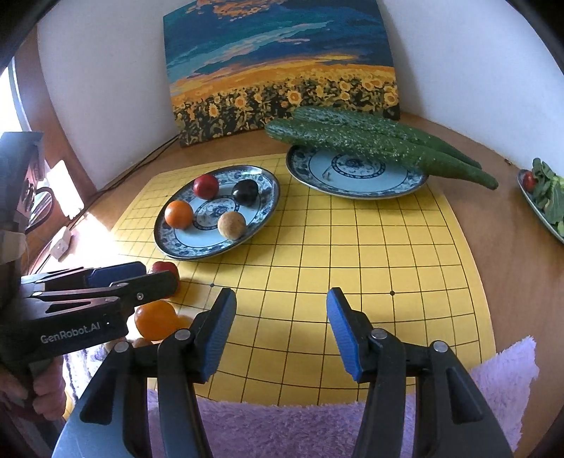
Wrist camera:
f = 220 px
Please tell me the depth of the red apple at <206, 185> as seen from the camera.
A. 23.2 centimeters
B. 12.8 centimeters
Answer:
A
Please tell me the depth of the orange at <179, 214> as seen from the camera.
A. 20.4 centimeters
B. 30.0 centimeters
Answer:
A
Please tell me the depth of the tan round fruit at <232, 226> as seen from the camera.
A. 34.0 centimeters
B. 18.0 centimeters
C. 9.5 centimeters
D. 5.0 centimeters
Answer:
B
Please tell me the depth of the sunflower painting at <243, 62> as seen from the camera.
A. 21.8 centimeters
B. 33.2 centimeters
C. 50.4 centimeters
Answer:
B
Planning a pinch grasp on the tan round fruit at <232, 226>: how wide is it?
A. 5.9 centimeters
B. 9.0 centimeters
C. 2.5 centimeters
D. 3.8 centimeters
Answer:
C
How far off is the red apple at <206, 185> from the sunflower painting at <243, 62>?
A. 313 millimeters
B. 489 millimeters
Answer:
A
